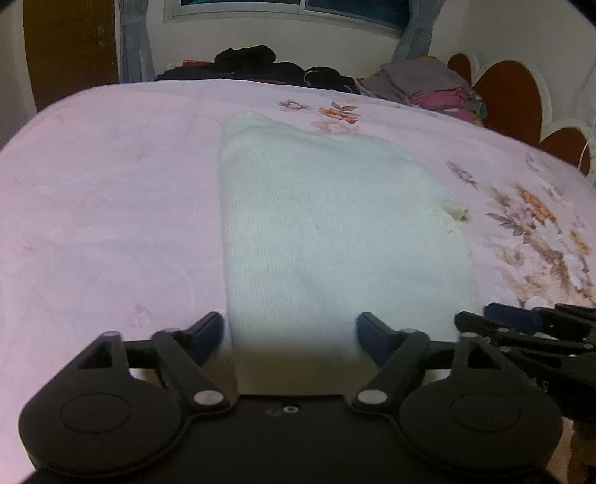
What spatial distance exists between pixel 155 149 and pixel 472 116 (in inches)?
63.99

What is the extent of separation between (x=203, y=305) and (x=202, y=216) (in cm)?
8.5

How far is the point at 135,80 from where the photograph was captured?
1.283 meters

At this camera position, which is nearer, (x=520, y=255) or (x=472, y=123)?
(x=520, y=255)

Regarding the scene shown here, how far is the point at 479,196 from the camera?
1.062 feet

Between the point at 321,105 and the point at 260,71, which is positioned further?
the point at 260,71

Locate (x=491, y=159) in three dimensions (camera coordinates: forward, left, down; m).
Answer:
(0.434, -0.408, -0.193)

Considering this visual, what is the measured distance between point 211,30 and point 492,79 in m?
1.785

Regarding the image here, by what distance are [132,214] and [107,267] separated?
5.7 cm

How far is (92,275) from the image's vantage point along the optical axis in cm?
17.3

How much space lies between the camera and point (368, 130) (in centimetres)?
38.2

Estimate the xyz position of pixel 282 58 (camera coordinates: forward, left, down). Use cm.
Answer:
(150.4, 5.7, -129.0)

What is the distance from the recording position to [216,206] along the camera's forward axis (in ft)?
0.774

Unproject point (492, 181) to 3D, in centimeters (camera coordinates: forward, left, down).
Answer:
(36.6, -33.9, -12.1)

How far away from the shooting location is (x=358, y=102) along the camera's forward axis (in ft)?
1.539

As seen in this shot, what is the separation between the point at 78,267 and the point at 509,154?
81.6cm

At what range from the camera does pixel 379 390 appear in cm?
6.3

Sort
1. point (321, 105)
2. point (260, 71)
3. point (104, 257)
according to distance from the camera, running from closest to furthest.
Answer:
point (104, 257), point (321, 105), point (260, 71)

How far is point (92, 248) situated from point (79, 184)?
0.106 metres

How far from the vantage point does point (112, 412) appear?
4.6cm

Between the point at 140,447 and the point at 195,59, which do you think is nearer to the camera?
the point at 140,447

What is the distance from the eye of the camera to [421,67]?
1292 mm

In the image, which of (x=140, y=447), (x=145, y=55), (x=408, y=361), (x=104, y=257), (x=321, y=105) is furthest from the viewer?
(x=145, y=55)
